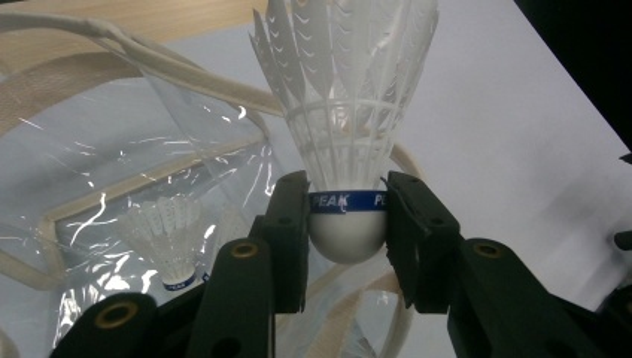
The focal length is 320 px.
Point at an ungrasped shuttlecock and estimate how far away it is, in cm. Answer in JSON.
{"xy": [158, 227], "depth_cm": 27.9}
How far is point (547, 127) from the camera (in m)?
0.47
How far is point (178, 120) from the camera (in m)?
0.32
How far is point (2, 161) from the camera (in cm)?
27.3
